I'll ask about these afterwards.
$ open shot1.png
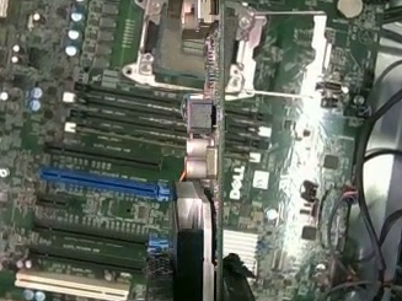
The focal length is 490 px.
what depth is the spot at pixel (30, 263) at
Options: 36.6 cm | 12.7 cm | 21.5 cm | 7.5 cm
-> 36.6 cm
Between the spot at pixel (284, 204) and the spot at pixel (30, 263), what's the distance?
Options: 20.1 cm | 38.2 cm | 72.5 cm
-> 20.1 cm
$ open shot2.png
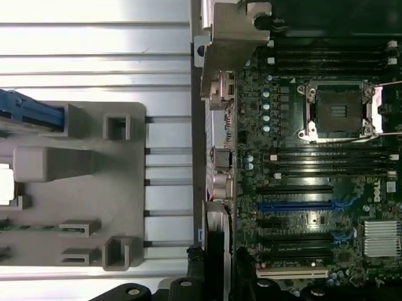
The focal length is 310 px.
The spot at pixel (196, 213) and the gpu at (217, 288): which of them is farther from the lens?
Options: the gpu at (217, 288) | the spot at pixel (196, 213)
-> the spot at pixel (196, 213)
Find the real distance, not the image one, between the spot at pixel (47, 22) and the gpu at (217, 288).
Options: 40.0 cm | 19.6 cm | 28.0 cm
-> 40.0 cm
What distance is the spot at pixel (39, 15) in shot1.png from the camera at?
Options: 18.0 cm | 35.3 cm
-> 35.3 cm
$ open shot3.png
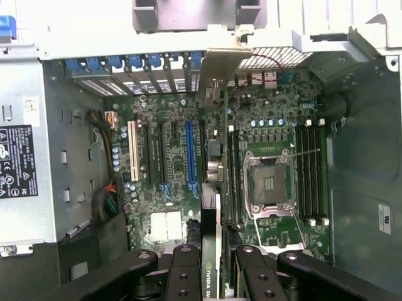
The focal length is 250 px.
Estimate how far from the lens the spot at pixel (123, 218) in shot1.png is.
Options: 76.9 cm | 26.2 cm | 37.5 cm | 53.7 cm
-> 37.5 cm
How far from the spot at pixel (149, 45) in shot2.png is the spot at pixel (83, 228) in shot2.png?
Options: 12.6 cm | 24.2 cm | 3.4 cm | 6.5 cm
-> 24.2 cm
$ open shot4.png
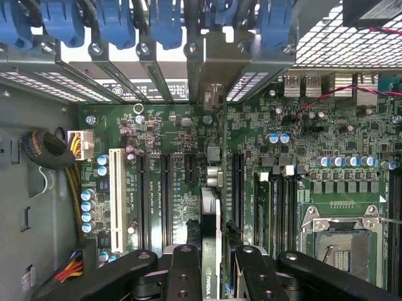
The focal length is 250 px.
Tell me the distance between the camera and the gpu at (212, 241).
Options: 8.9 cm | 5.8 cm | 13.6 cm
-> 13.6 cm
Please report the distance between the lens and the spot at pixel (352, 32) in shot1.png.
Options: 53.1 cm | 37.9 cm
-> 37.9 cm
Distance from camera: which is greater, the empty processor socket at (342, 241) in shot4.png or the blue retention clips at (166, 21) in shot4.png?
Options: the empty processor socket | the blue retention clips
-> the empty processor socket
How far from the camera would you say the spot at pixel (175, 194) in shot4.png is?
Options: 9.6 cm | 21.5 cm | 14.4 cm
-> 21.5 cm
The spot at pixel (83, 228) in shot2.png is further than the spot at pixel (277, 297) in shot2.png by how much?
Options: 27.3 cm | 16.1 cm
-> 27.3 cm
